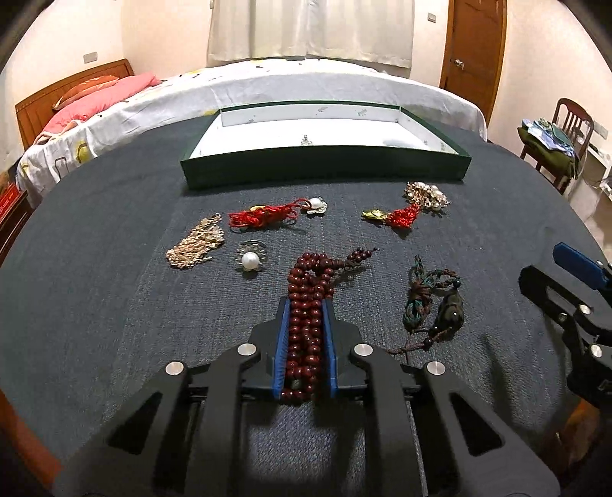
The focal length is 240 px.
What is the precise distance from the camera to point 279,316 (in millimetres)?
102

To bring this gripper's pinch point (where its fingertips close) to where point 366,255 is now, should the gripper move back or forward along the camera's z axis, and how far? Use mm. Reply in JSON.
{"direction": "forward", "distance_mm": 26}

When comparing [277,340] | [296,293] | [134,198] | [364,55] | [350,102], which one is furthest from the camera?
[364,55]

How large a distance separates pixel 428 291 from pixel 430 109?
0.652 meters

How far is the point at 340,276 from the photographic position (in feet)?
0.488

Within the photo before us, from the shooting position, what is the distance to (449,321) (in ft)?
0.372

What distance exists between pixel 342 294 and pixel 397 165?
0.161 m

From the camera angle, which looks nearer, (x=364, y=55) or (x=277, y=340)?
(x=277, y=340)

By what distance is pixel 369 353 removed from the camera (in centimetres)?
7.5

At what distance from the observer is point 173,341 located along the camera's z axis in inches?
4.50

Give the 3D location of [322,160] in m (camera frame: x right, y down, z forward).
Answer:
(0.015, -0.082, 0.213)

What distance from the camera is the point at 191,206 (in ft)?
0.651

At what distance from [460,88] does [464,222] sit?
243.8 cm

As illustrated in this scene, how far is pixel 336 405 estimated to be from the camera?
0.313 ft

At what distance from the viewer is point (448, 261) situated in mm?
158

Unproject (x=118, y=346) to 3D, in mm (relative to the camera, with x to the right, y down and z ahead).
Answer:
(-121, 64, 105)

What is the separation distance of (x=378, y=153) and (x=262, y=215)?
0.130m

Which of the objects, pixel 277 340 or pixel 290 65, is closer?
pixel 277 340

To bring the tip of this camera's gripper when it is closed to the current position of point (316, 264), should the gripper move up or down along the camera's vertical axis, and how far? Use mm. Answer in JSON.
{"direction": "up", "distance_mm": 25}

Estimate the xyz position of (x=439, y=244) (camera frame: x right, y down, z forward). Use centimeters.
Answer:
(10.8, -0.2, 17.0)

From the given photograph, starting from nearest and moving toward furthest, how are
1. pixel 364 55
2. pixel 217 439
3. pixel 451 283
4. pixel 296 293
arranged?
pixel 217 439 < pixel 296 293 < pixel 451 283 < pixel 364 55

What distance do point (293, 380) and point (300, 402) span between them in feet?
0.046

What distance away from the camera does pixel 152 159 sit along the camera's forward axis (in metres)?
0.277

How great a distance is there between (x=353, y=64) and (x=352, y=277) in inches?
75.02

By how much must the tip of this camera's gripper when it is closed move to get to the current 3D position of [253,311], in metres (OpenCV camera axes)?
(-0.030, 0.003, 0.001)

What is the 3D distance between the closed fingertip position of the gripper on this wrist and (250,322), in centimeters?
3.3
